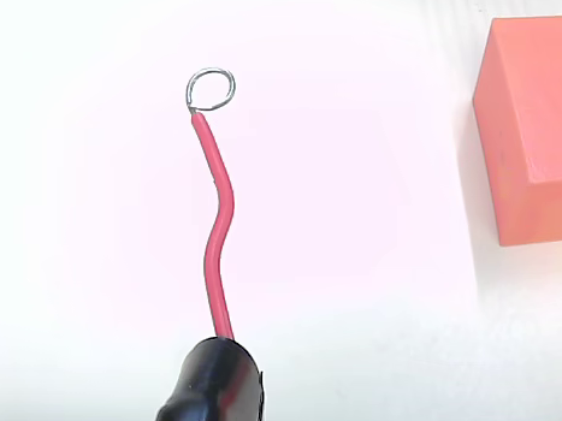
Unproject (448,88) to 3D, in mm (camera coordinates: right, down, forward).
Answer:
(55, -40, 268)

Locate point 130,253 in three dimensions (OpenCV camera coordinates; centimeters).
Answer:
(-4.6, 1.3, 25.1)

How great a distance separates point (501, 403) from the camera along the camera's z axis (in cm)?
22.6

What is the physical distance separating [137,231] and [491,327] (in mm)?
111

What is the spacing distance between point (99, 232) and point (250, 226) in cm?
4.8

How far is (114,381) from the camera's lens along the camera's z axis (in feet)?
0.771

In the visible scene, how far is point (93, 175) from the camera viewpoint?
0.263 metres

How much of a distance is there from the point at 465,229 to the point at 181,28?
4.73 inches

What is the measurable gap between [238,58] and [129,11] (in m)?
0.047

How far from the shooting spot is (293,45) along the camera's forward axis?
0.912ft

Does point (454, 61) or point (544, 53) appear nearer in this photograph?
point (544, 53)

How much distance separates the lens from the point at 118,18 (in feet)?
0.944

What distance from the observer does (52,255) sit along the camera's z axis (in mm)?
252

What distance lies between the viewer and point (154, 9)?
28.8 cm

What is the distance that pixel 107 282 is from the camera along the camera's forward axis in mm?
248

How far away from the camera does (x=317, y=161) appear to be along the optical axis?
0.260m

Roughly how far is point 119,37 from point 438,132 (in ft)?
0.380

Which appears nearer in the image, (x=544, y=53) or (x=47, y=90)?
(x=544, y=53)

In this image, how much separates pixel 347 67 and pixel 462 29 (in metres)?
0.044

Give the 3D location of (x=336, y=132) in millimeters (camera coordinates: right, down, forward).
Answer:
(18, -25, 264)
